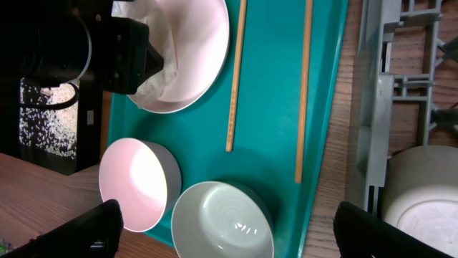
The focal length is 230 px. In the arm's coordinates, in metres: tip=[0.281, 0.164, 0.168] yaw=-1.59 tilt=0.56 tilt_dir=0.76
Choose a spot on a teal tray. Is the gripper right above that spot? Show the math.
Teal tray: at (189, 131)
Going straight down, the gripper lands at: (291, 154)
Error right in the picture ≈ -0.131 m
Error up in the picture ≈ 0.021 m
Picture right, in the arm's axes = (cos(yaw), sin(yaw)) = (cos(-1.59), sin(-1.59)) = (-0.019, -1.000)
Picture up, in the arm's axes = (-sin(yaw), cos(yaw)) = (1.000, -0.019)
Move = error right · picture right + error up · picture up = -0.131 · (-0.019, -1.000) + 0.021 · (1.000, -0.019) = (0.023, 0.131) m
New position = tip + move = (0.281, 0.164) + (0.023, 0.131) = (0.304, 0.295) m
Length of the move = √(0.023² + 0.131²) = 0.133 m
Lined up (within 0.02 m)? 0.133 ≥ 0.02, so no
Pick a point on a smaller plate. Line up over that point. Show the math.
Smaller plate: at (197, 17)
Going straight down, the gripper lands at: (291, 154)
Error right in the picture ≈ -0.116 m
Error up in the picture ≈ 0.166 m
Picture right, in the arm's axes = (cos(yaw), sin(yaw)) = (cos(-1.59), sin(-1.59)) = (-0.019, -1.000)
Picture up, in the arm's axes = (-sin(yaw), cos(yaw)) = (1.000, -0.019)
Move = error right · picture right + error up · picture up = -0.116 · (-0.019, -1.000) + 0.166 · (1.000, -0.019) = (0.168, 0.113) m
New position = tip + move = (0.281, 0.164) + (0.168, 0.113) = (0.449, 0.277) m
Length of the move = √(0.168² + 0.113²) = 0.202 m
Lined up to begin with (within 0.02 m)? 0.202 ≥ 0.02, so no
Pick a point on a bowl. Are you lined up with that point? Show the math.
Bowl: at (222, 221)
Going straight down, the gripper lands at: (291, 154)
Error right in the picture ≈ -0.082 m
Error up in the picture ≈ -0.089 m
Picture right, in the arm's axes = (cos(yaw), sin(yaw)) = (cos(-1.59), sin(-1.59)) = (-0.019, -1.000)
Picture up, in the arm's axes = (-sin(yaw), cos(yaw)) = (1.000, -0.019)
Move = error right · picture right + error up · picture up = -0.082 · (-0.019, -1.000) + (-0.089) · (1.000, -0.019) = (-0.087, 0.084) m
New position = tip + move = (0.281, 0.164) + (-0.087, 0.084) = (0.194, 0.248) m
Length of the move = √((-0.087)² + 0.084²) = 0.121 m
Lined up (within 0.02 m)? 0.121 ≥ 0.02, so no
